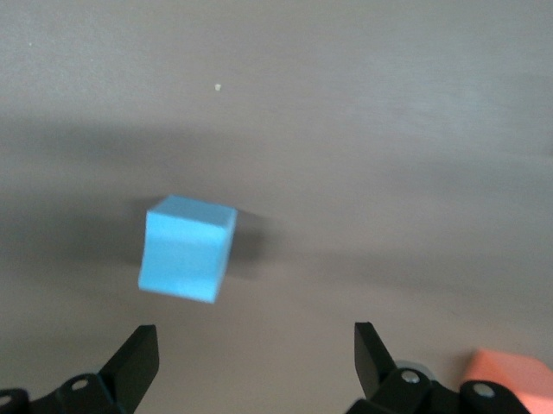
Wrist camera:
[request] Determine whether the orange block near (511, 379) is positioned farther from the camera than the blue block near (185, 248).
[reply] yes
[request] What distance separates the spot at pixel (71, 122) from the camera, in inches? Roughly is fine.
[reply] Its depth is about 11 inches.
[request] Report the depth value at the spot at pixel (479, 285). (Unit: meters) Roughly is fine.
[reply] It's 0.31 meters away.
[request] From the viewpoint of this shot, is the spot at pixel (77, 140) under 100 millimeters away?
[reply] no
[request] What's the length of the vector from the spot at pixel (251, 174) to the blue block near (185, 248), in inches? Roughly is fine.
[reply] Approximately 3 inches.
